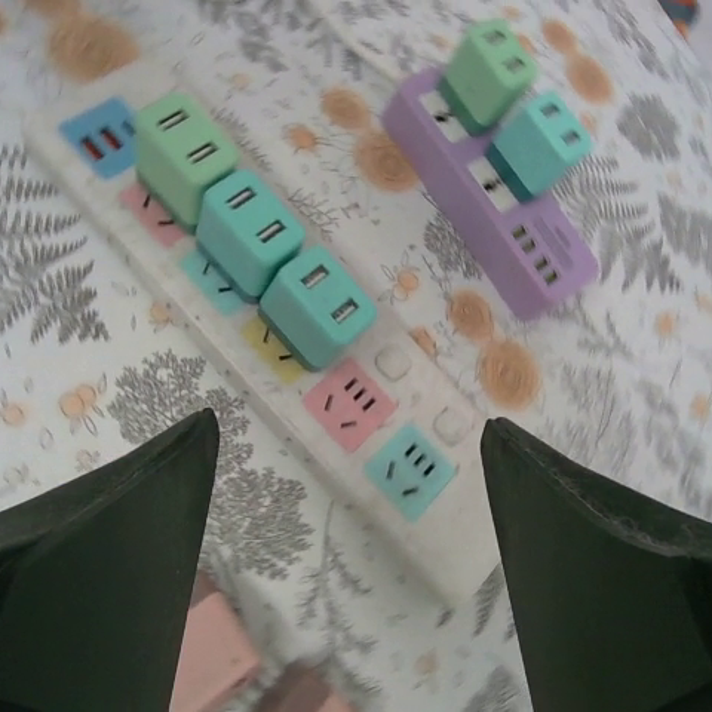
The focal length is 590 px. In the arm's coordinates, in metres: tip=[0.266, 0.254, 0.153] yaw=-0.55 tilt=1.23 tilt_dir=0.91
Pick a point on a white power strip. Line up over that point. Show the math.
White power strip: at (450, 548)
Where the gripper would land: (263, 489)
Offset right in the picture ≈ 0.082 m
Offset up in the picture ≈ -0.026 m
Picture right, in the arm's axes = (cos(yaw), sin(yaw)) = (cos(-0.55), sin(-0.55)) = (0.853, -0.523)
Picture up, in the arm's axes = (-sin(yaw), cos(yaw)) = (0.523, 0.853)
Move = offset right × picture right + offset up × picture up = 0.082 × (0.853, -0.523) + (-0.026) × (0.523, 0.853) = (0.056, -0.065) m
Goal = tip + move = (0.266, 0.254) + (0.056, -0.065) = (0.322, 0.189) m
Distance to move = √(0.056² + (-0.065)²) = 0.086 m
Lined up to begin with (within 0.02 m)? 0.086 ≥ 0.02, so no
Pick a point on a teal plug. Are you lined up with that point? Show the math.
Teal plug: at (315, 304)
Where the gripper would land: (263, 489)
Offset right in the picture ≈ 0.004 m
Offset up in the picture ≈ 0.063 m
Picture right, in the arm's axes = (cos(yaw), sin(yaw)) = (cos(-0.55), sin(-0.55)) = (0.853, -0.523)
Picture up, in the arm's axes = (-sin(yaw), cos(yaw)) = (0.523, 0.853)
Move = offset right × picture right + offset up × picture up = 0.004 × (0.853, -0.523) + 0.063 × (0.523, 0.853) = (0.036, 0.052) m
Goal = tip + move = (0.266, 0.254) + (0.036, 0.052) = (0.302, 0.306) m
Distance to move = √(0.036² + 0.052²) = 0.063 m
Lined up (within 0.02 m)? 0.063 ≥ 0.02, so no
